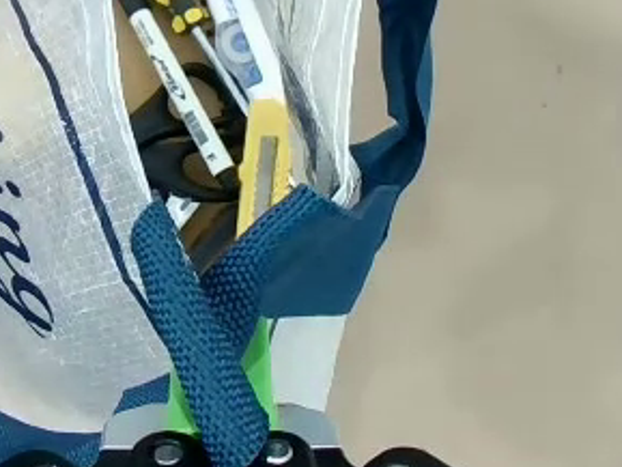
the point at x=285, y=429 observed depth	0.12 metres
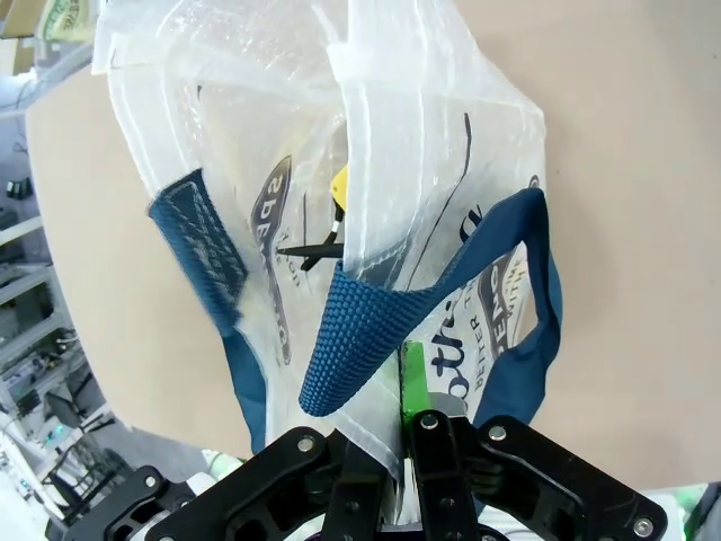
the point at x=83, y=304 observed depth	0.55 metres
